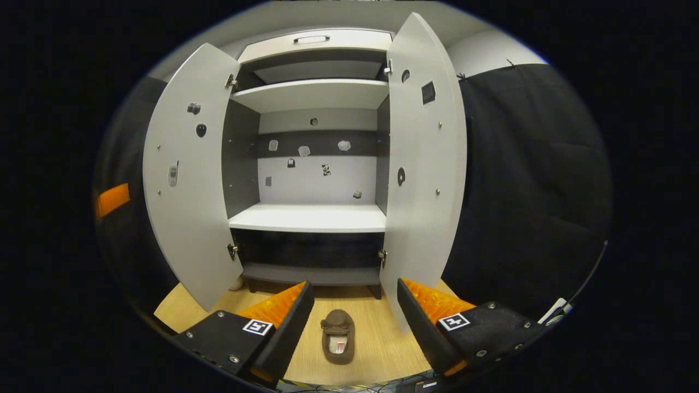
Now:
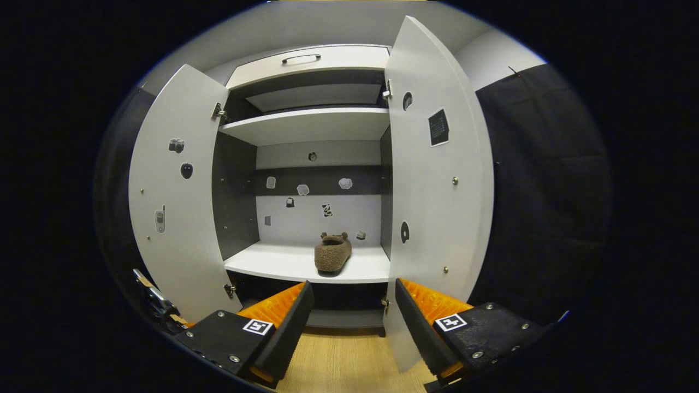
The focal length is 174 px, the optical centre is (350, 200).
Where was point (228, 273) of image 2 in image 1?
[232, 231]
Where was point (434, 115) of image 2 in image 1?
[425, 85]
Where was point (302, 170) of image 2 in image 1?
[304, 134]
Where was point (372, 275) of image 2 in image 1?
[370, 226]
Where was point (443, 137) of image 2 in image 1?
[431, 99]
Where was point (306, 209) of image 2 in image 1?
[306, 169]
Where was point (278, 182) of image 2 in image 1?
[280, 145]
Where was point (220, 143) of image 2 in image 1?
[230, 109]
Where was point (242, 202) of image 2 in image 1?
[245, 164]
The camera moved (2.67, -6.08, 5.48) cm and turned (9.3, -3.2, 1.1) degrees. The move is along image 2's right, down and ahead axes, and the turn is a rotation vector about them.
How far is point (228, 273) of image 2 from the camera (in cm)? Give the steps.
Match in image 1: (232, 231)
Lens distortion: too large to triangulate
Depth ~ 38.5 cm
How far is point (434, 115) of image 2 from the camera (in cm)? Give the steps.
Match in image 1: (425, 85)
Lens distortion: too large to triangulate
Depth ~ 15.9 cm
